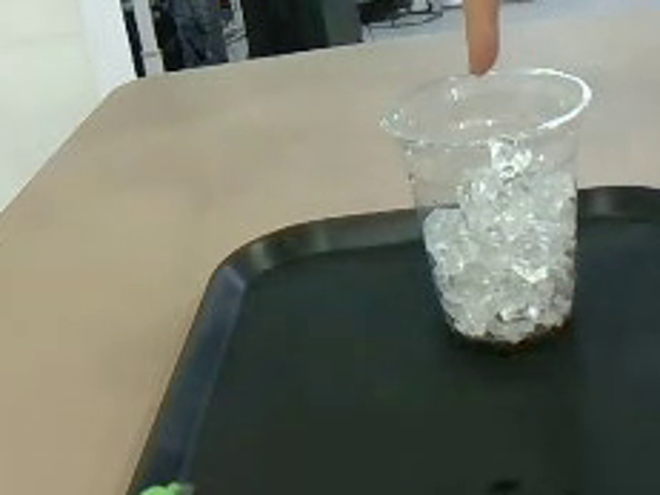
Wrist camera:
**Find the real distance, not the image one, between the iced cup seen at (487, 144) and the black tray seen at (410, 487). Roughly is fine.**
133 millimeters

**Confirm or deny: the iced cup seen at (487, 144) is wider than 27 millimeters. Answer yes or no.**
yes

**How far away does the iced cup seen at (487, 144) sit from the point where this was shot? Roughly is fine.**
400 millimeters

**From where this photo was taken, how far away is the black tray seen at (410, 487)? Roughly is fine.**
362 millimeters

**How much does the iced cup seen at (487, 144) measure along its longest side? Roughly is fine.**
111 millimeters

